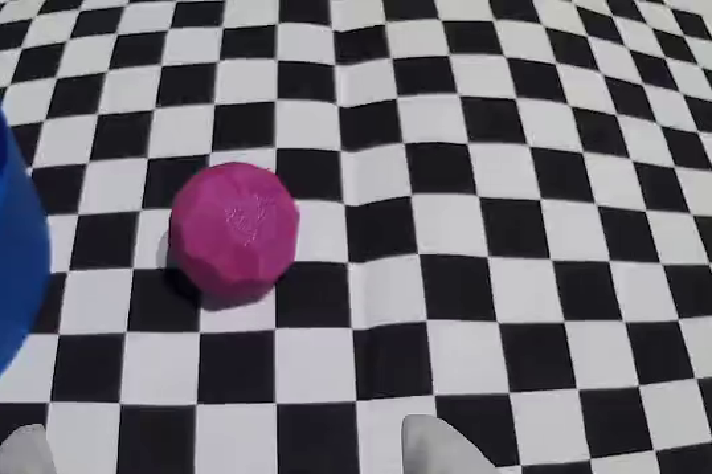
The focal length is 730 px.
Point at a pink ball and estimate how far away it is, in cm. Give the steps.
Pixel: (233, 215)
Edges: (225, 298), (241, 164)
Size in pixels = √((241 − 225)² + (298 − 164)²) = 135 px
Real size ≈ 3.3 cm
Depth = focal length × real size / size in pixels = 730 × 3.3 / 135 = 17.8 cm
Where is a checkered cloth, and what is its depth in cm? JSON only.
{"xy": [492, 162], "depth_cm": 21.5}
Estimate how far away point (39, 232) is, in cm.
18.7
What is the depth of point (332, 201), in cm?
20.8
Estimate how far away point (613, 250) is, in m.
0.207
